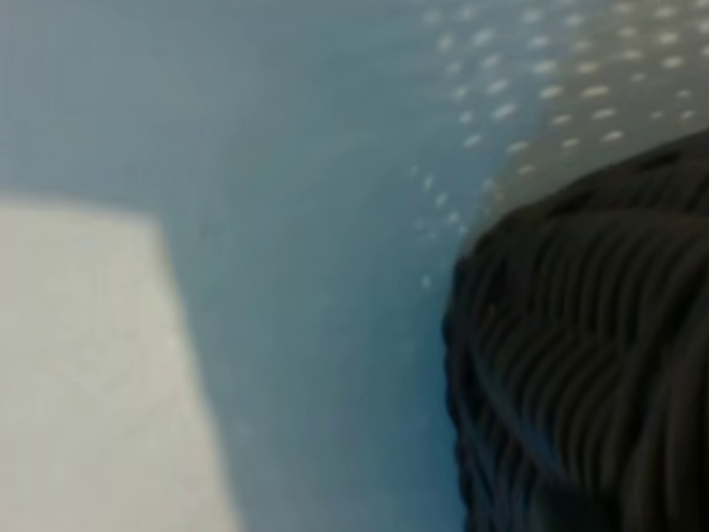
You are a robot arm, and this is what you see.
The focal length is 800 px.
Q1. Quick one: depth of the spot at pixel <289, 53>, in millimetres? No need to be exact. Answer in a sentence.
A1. Relative to the camera, the spot at pixel <289, 53> sits at a depth of 131 millimeters.

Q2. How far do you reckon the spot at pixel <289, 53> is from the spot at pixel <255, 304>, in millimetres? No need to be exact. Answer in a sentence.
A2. The real-world distance between the spot at pixel <289, 53> and the spot at pixel <255, 304> is approximately 45 millimeters.

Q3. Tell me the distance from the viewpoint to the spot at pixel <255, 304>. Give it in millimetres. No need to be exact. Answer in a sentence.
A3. The range from the camera to the spot at pixel <255, 304> is 146 millimeters.

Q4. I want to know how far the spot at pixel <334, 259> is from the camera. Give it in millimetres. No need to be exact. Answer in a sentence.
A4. From the viewpoint of this photo, the spot at pixel <334, 259> is 150 millimeters away.

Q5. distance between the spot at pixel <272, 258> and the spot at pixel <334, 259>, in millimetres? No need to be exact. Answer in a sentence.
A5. The spot at pixel <272, 258> and the spot at pixel <334, 259> sit about 12 millimeters from each other.

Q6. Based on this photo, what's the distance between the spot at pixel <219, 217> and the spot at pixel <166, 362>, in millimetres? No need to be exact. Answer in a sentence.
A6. The 3D distance between the spot at pixel <219, 217> and the spot at pixel <166, 362> comes to 28 millimeters.

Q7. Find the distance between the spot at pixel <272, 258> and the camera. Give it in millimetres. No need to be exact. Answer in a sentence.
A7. The spot at pixel <272, 258> is at a depth of 144 millimeters.

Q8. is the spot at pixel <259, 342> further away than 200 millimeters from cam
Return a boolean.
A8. false

